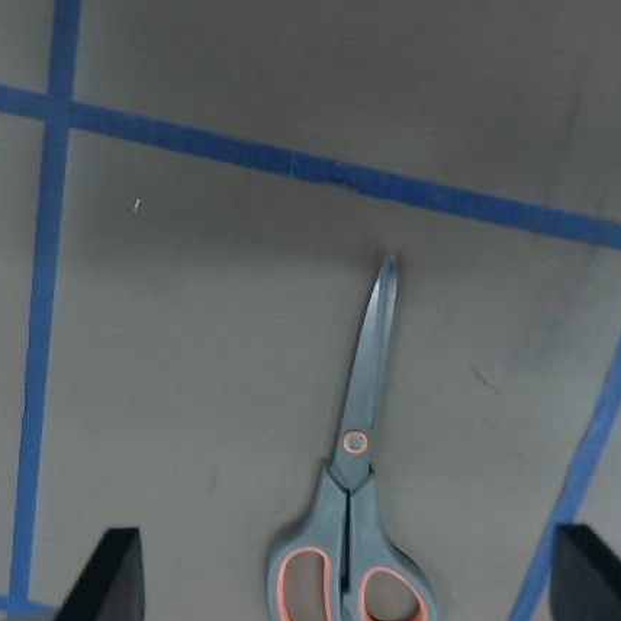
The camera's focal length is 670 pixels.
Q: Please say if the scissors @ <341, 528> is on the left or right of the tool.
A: Right.
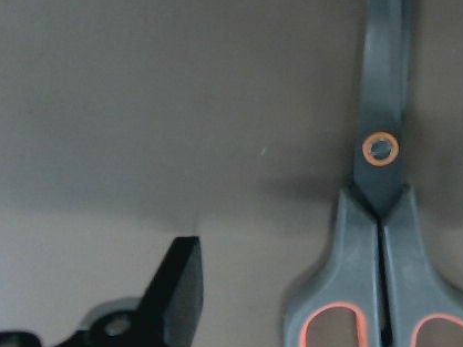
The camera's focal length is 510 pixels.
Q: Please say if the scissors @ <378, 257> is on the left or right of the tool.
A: Right.
